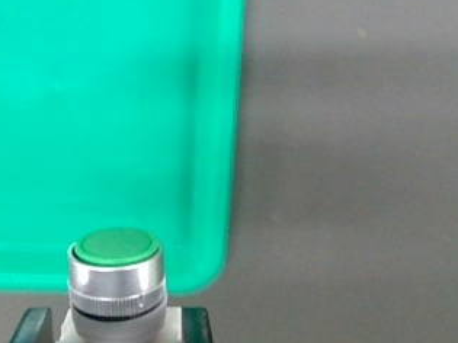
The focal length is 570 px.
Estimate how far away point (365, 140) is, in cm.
43.9
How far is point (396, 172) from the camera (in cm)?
44.9
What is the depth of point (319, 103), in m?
0.43
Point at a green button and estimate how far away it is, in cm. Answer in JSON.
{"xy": [124, 246], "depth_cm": 16.2}
